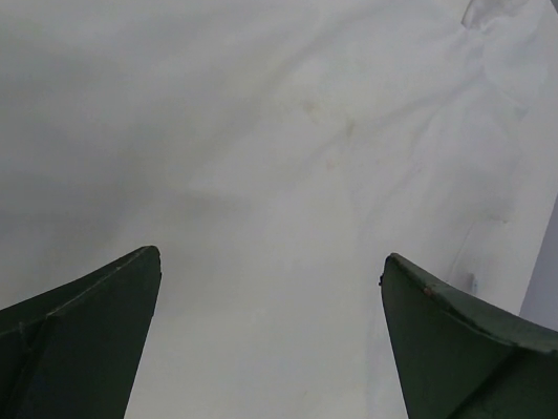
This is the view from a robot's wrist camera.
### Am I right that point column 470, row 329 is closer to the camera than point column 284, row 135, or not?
yes

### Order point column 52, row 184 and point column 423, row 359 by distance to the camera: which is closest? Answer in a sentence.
Checking point column 52, row 184 against point column 423, row 359, the one with less depth is point column 423, row 359.

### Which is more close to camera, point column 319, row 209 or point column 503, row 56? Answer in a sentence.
The nearer to the camera, of point column 319, row 209 and point column 503, row 56, is point column 319, row 209.

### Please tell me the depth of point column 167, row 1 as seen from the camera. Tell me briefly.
Point column 167, row 1 sits 18.8 cm from the camera.

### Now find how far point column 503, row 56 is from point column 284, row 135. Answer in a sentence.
In the real scene, point column 284, row 135 and point column 503, row 56 are separated by 29.3 cm, point to point.

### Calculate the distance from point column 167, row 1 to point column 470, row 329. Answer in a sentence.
The real-world distance between point column 167, row 1 and point column 470, row 329 is approximately 18.4 cm.

